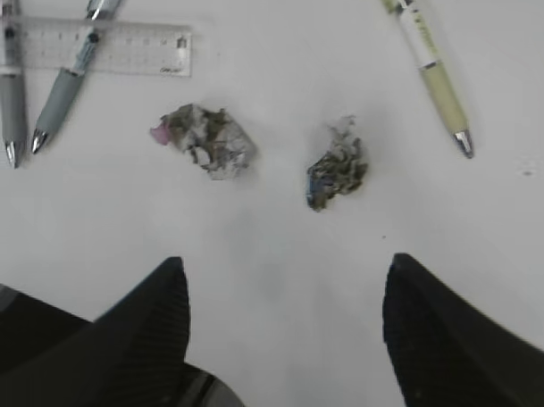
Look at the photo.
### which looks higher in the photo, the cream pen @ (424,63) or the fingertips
the cream pen @ (424,63)

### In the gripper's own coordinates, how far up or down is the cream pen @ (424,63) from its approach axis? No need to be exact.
up: 3 cm

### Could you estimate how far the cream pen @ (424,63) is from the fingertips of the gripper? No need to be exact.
16 cm

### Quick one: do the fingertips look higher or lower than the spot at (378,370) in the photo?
higher

